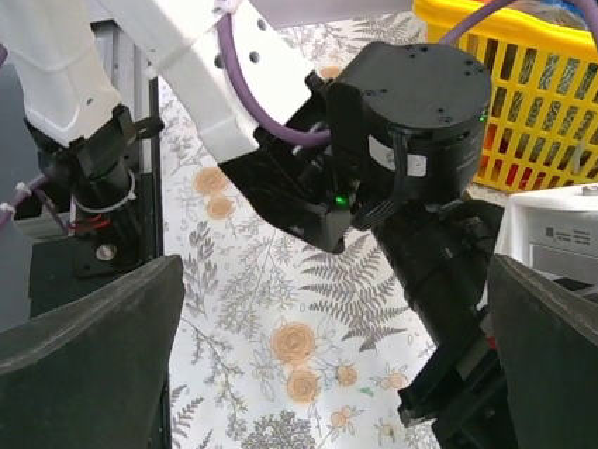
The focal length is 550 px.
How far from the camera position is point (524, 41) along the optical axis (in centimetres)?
40.3

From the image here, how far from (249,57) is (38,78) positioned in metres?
0.220

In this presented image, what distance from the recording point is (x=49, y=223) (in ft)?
1.974

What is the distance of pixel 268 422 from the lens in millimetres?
480

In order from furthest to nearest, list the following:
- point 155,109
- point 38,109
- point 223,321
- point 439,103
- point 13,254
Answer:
point 155,109 > point 13,254 > point 223,321 > point 38,109 > point 439,103

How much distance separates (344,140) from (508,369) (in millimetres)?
154

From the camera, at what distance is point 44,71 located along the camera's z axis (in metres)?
0.414

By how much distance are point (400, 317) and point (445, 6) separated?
0.281m

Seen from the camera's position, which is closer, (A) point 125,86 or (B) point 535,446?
(B) point 535,446

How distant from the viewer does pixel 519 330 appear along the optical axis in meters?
0.120

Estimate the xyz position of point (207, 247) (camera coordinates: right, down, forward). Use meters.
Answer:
(-0.094, 0.023, 0.582)

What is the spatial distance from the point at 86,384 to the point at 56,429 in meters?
0.010

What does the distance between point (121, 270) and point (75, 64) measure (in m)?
0.226

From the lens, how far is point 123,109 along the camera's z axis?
0.509m

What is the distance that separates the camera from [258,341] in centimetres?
52.1

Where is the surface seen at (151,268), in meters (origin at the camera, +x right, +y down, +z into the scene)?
(-0.035, 0.010, 0.134)

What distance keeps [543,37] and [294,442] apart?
0.377m

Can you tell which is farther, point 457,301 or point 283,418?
point 283,418

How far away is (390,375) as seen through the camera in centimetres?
49.5

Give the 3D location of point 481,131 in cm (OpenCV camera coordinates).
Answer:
(7.8, -4.0, 22.9)

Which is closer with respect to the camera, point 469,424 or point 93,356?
point 93,356

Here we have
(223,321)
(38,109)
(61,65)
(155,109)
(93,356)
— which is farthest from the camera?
(155,109)

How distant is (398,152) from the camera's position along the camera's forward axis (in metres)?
0.229
